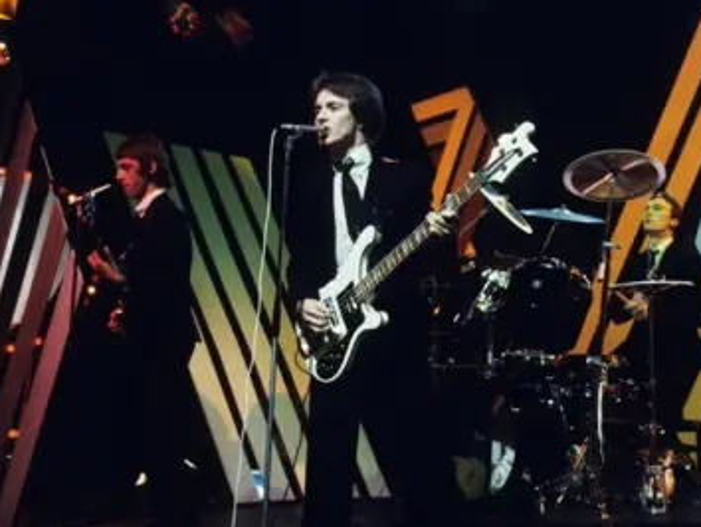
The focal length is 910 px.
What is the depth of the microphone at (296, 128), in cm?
311.3
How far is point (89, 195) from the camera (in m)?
4.100
